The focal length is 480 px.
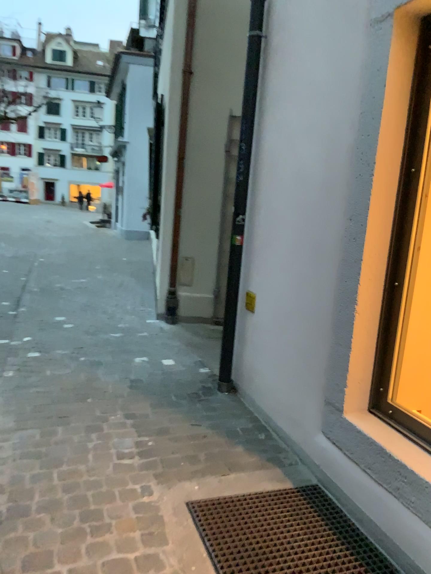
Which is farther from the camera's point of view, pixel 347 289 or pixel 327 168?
pixel 327 168

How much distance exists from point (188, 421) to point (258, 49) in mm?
2327

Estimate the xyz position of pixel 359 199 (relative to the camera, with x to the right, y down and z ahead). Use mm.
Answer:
(624, -351, 2051)

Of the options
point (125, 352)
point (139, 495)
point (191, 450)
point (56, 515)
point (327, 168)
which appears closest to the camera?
point (56, 515)

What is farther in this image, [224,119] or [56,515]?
[224,119]

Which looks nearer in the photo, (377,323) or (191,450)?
(377,323)

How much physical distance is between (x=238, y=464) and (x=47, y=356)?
1.99 meters

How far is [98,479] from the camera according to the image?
7.07 feet

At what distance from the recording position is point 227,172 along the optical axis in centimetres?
484

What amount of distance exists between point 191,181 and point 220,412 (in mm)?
2615

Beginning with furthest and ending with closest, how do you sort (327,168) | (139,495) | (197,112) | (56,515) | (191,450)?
1. (197,112)
2. (191,450)
3. (327,168)
4. (139,495)
5. (56,515)

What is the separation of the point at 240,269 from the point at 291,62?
128 centimetres

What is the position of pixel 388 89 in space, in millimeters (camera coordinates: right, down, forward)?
(726, -799, 1987)

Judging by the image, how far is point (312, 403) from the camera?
2.38 metres

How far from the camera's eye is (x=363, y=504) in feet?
6.41

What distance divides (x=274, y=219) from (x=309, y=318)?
723 mm

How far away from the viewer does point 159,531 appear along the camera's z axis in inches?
73.2

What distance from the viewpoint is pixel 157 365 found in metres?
3.69

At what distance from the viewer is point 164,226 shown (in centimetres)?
484

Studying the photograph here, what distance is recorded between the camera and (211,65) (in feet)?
15.3

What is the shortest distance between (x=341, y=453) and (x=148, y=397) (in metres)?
1.40

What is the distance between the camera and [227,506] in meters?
2.03

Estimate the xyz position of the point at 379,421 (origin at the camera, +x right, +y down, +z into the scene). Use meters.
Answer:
(0.71, 0.61, 2.05)
